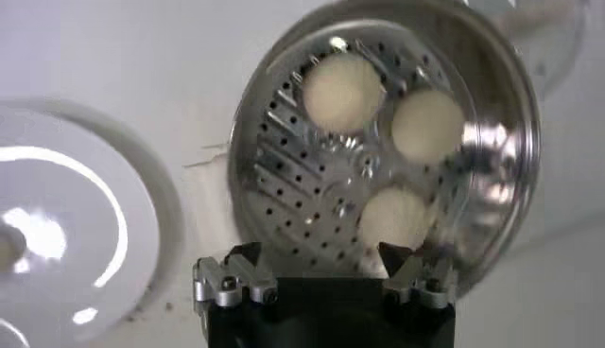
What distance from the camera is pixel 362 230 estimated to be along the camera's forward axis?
342 mm

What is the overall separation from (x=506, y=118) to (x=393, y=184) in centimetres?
13.4

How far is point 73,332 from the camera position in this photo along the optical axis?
44.1 centimetres

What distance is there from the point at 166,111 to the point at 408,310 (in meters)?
0.393

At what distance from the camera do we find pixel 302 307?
14.4cm

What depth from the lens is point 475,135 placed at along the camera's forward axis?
0.360 meters

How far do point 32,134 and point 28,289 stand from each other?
212 millimetres

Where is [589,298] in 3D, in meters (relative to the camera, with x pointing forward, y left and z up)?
(0.677, -0.623, -0.270)

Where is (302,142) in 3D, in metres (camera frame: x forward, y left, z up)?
(0.323, 0.004, 0.034)

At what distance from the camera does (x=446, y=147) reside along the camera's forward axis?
318mm

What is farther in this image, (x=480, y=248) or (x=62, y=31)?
(x=62, y=31)

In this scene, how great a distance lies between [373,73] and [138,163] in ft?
1.087

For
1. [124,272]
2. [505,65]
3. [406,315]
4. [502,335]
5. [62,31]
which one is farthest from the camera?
[502,335]

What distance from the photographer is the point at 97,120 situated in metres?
0.402

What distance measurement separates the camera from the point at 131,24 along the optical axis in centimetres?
39.1

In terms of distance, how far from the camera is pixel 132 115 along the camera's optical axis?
41.0 cm

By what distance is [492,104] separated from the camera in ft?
1.077

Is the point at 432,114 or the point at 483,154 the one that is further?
the point at 483,154

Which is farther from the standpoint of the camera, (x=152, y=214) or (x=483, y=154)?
(x=152, y=214)

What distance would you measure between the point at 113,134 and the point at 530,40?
2.203 ft

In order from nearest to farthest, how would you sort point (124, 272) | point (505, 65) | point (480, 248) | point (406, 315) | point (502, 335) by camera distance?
1. point (406, 315)
2. point (505, 65)
3. point (480, 248)
4. point (124, 272)
5. point (502, 335)

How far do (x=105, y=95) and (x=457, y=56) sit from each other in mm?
426

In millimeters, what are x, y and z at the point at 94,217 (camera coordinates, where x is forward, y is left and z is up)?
(419, 289, -57)
